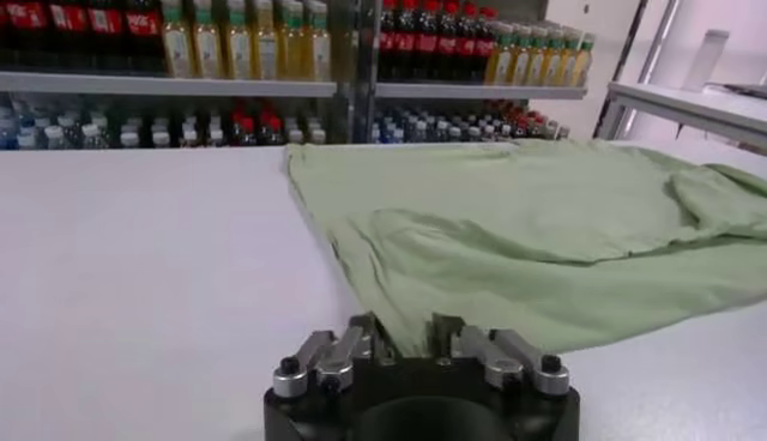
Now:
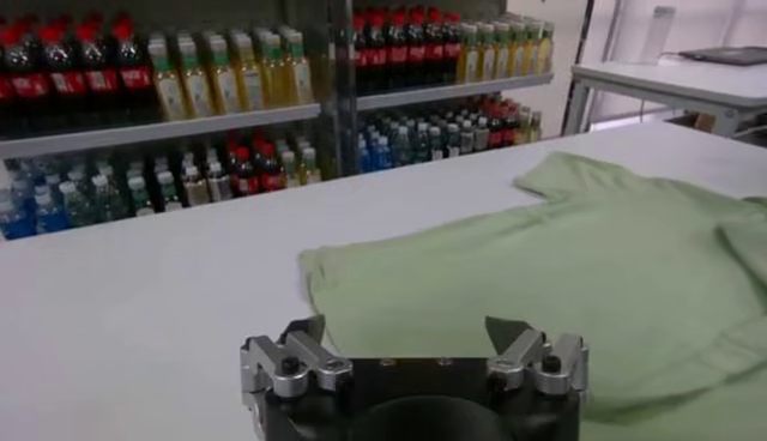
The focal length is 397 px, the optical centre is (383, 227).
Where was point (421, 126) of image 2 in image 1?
[441, 124]
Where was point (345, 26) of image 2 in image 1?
[374, 7]
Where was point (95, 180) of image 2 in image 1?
[85, 129]
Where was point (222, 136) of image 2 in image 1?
[230, 105]
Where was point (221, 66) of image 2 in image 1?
[235, 26]
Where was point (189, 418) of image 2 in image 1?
[41, 406]
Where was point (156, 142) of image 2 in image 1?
[158, 99]
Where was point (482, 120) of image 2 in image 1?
[506, 128]
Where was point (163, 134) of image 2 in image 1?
[165, 91]
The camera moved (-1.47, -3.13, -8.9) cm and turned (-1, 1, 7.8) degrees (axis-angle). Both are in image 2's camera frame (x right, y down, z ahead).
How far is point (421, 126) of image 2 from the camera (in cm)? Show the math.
In image 1: (441, 124)
Lens distortion: small
With the camera's turn undone = (441, 124) rotated by (1, -1, -7.8) degrees = (419, 110)
Shift in y = 110 − 126 = -16 px
Pixels from centre = 110 − 227 = -117 px
Depth = (focal length × move down − pixels from centre × move ahead) ÷ shift = (397 × (-3.13) − (-117) × (-8.9)) ÷ (-16) = (-1242.61 − 1041.3) ÷ (-16) = -2283.91 ÷ (-16) = 142.7 cm
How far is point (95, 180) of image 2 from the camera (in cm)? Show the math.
In image 1: (85, 129)
Lens distortion: small
With the camera's turn undone = (85, 129) rotated by (1, -1, -7.8) degrees = (62, 163)
Shift in x = 62 − 95 = -33 px
Pixels from centre = 62 − 383 = -321 px
Depth = (focal length × move right − pixels from centre × move ahead) ÷ shift = (397 × (-1.47) − (-321) × (-8.9)) ÷ (-33) = (-583.59 − 2856.9) ÷ (-33) = -3440.49 ÷ (-33) = 104.3 cm
